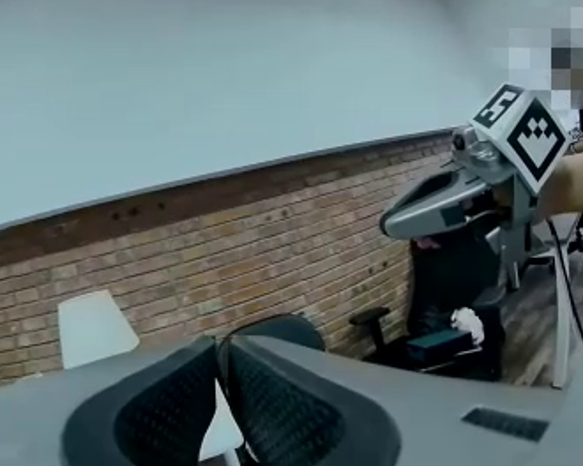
shallower of the spot at (449, 127) and the spot at (18, 278): spot at (18, 278)
the spot at (59, 39) camera depth (centimetres): 69
Distance (the spot at (136, 122), the spot at (449, 127)) (centimetres): 198
the spot at (198, 48)-the spot at (43, 278) closer to camera: spot at (43, 278)
Euclidean the spot at (43, 278)–the spot at (198, 48) (centimetres): 121
the spot at (2, 274) observed depth (centimetres): 67
